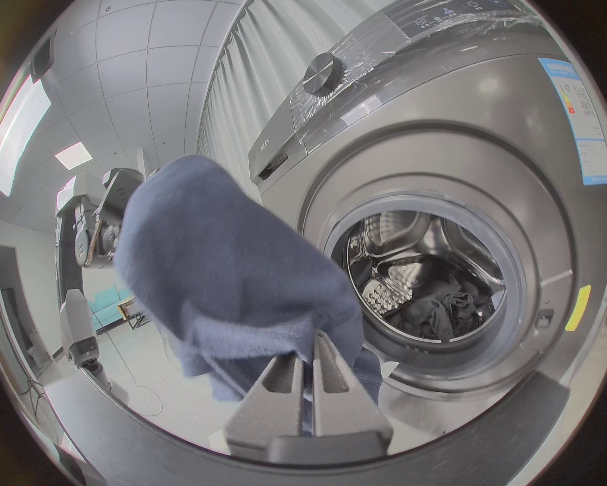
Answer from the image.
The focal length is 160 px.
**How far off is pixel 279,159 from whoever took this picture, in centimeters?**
It's about 28.7 centimeters away.

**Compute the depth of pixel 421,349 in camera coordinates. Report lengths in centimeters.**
That's 25.1 centimeters.

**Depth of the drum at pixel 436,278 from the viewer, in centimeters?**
About 39.4 centimeters from the camera.

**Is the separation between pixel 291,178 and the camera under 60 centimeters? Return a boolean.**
true

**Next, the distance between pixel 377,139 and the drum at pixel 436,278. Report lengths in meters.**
~0.445 meters

